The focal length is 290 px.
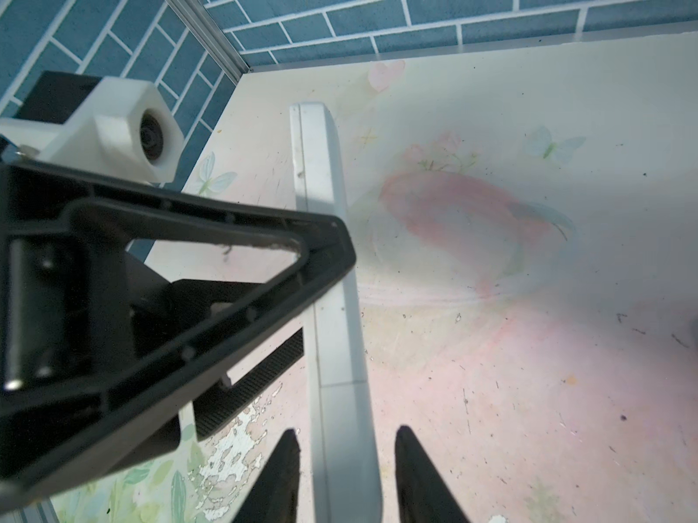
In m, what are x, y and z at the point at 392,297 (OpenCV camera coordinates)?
(0.043, 0.034, 0.290)

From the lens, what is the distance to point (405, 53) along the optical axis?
416 millimetres

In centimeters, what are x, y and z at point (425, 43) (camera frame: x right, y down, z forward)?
(10.3, -27.6, 41.6)

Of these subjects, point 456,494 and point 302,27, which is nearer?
point 456,494

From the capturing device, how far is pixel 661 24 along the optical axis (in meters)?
0.29

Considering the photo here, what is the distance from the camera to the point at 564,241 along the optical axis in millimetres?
246

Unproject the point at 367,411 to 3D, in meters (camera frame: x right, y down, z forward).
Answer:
(0.005, 0.036, 0.074)

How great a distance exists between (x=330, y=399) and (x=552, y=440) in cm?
21.3

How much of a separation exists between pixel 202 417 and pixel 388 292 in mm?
205

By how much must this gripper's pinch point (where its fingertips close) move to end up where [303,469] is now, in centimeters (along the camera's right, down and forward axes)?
(-4.0, 12.7, 17.4)

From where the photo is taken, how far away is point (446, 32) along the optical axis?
1.286ft

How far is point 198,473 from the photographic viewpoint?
1.018ft

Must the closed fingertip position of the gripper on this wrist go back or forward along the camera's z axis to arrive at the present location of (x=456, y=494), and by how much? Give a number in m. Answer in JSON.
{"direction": "forward", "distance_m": 0.122}

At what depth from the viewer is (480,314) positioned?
0.25m

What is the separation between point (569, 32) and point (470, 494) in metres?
0.44

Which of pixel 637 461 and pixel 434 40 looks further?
pixel 434 40

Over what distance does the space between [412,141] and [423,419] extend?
0.27 metres

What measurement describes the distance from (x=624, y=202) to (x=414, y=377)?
21.2 cm

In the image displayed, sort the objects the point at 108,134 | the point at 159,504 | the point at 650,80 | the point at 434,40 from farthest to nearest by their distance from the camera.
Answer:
1. the point at 434,40
2. the point at 159,504
3. the point at 650,80
4. the point at 108,134

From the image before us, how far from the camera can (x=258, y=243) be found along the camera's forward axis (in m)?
0.08

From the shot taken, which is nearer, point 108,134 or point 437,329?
point 108,134

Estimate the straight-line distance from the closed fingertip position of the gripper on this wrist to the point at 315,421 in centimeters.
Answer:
2.5

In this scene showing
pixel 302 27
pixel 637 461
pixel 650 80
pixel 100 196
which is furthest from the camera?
pixel 302 27

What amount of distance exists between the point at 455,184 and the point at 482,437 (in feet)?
0.70

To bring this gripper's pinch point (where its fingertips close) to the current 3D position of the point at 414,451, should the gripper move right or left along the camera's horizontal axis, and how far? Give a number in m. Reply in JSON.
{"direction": "right", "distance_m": 0.021}

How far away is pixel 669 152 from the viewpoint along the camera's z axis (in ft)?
0.78

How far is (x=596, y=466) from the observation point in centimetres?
19.1
